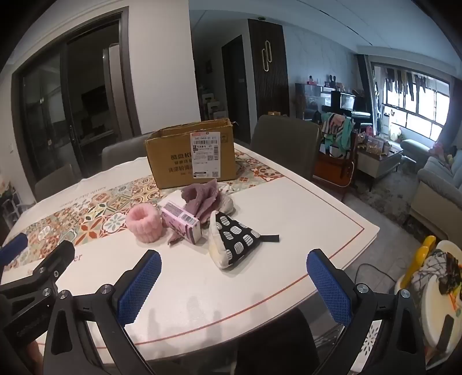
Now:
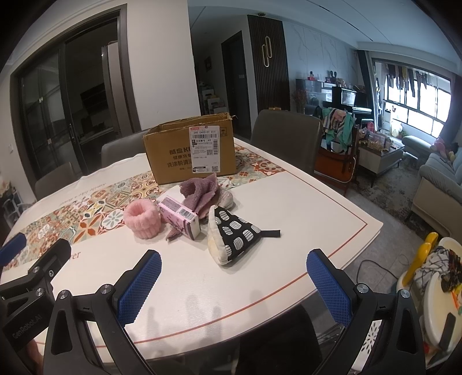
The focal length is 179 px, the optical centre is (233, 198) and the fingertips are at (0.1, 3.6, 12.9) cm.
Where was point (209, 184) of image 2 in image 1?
[210, 189]
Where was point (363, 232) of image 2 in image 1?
[360, 236]
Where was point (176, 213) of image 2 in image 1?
[178, 218]
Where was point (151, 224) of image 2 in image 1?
[153, 228]
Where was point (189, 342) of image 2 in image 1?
[191, 343]
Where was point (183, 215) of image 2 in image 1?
[185, 220]
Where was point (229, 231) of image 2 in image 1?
[230, 236]
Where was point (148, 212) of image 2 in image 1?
[150, 216]
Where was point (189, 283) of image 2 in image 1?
[191, 285]
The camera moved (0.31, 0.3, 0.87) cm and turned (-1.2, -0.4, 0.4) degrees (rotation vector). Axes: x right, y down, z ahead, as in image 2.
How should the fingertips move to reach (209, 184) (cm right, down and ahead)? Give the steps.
Match in image 1: (210, 189)
Lens distortion: small
With the camera's turn undone = (210, 189) rotated by (1.2, 0.4, -0.4) degrees = (211, 185)
Shift in x = 211 - 209 = 2 px, too small to triangulate
Depth by eye ≈ 35.8 cm
Right of the camera ≈ -4.8 cm
Down from the camera ≈ -3.0 cm
From the fingertips = (right, down, depth) - fingertips = (-4.8, -3.0, 35.8) - (0.1, 3.6, 12.9) = (-4.9, -6.6, 22.9) cm
Between the fingers? no
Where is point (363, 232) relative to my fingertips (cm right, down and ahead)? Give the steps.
Match in image 1: (360, 236)
Lens distortion: too large to triangulate
Depth by eye ≈ 25.4 cm
Right of the camera ≈ 23.2 cm
Down from the camera ≈ 5.9 cm
From the fingertips = (right, down, depth) - fingertips = (23.2, 5.9, 25.4) - (0.1, 3.6, 12.9) = (23.1, 2.3, 12.5) cm
Between the fingers? no
